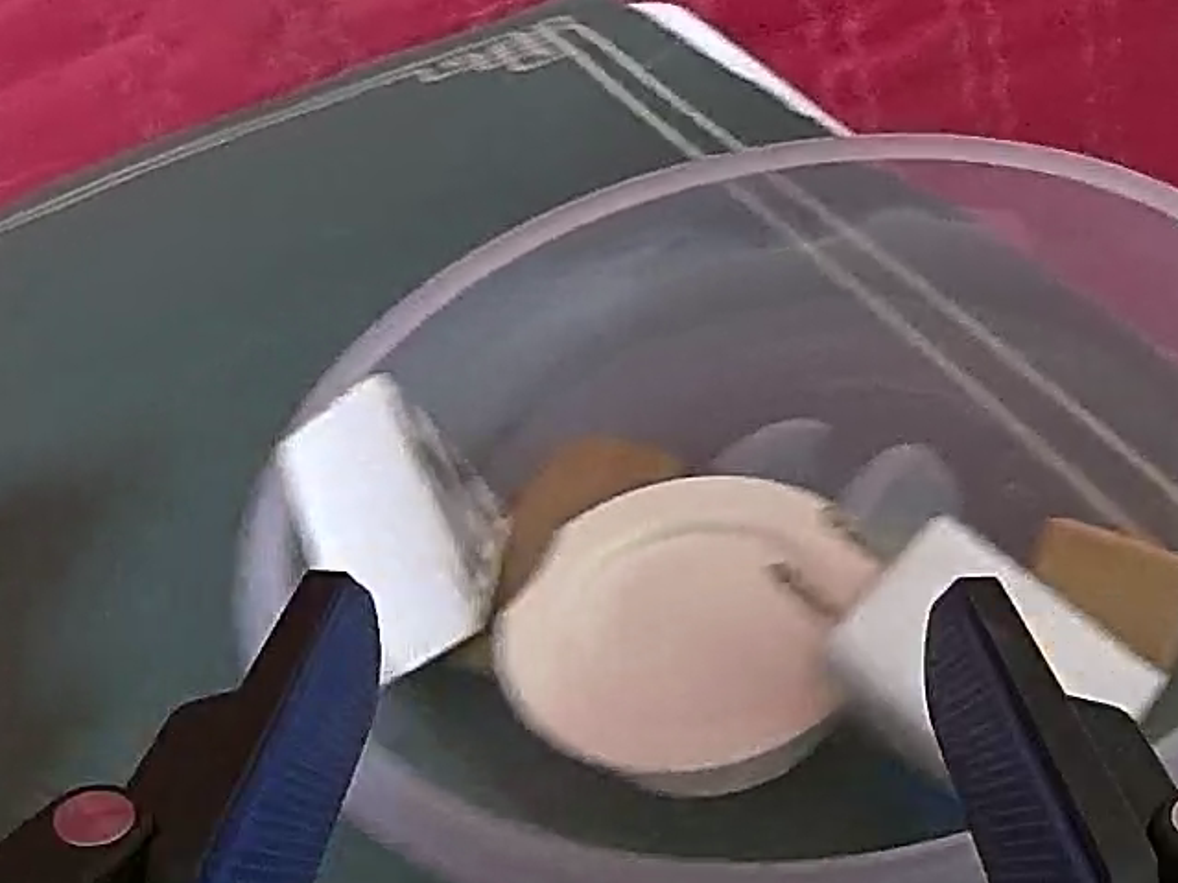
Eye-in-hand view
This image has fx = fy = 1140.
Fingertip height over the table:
72 millimeters
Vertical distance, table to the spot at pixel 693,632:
21 millimeters
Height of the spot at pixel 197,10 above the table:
58 millimeters
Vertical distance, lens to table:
168 millimeters
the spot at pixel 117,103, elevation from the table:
26 millimeters
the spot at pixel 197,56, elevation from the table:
34 millimeters
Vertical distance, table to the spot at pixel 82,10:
82 millimeters
